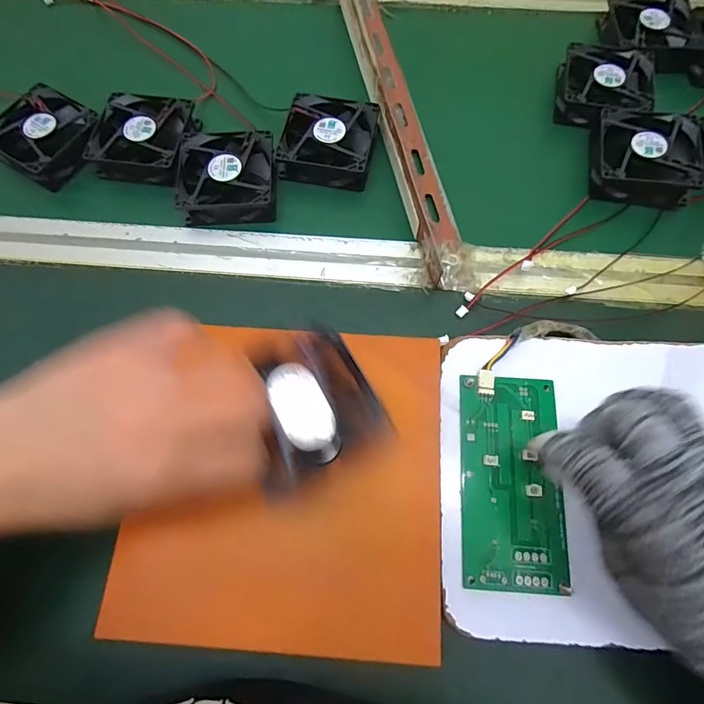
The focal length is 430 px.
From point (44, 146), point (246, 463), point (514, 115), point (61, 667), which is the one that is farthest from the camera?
point (514, 115)

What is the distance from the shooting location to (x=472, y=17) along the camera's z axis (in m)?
0.47

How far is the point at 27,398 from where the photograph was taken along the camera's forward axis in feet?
0.60

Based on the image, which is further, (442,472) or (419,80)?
(419,80)

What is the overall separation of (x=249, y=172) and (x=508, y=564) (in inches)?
14.09

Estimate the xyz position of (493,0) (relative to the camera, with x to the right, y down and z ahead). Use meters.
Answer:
(0.154, -0.381, 0.467)

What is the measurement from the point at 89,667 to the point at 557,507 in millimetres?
315

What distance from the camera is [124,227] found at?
37.1 cm

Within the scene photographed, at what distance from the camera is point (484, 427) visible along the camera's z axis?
0.29 m

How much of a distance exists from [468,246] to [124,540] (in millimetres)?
327

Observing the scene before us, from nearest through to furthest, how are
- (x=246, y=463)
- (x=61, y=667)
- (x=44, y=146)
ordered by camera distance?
(x=246, y=463), (x=61, y=667), (x=44, y=146)

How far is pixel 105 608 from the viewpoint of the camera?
25.5 centimetres

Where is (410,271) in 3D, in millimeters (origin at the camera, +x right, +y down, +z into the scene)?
(49, -67, 357)

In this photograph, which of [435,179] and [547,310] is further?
[435,179]

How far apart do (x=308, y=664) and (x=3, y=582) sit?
0.22 m

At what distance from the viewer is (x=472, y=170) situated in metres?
0.53

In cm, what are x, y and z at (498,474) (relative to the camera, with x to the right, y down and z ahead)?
(9.6, 8.0, 28.4)

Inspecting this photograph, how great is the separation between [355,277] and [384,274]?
0.02 m

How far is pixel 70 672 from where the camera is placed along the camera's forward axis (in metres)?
0.27

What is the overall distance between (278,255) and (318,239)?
37mm

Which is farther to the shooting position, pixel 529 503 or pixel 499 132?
pixel 499 132

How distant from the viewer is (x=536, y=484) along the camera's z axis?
27.8 centimetres

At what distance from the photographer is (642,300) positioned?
0.34 meters
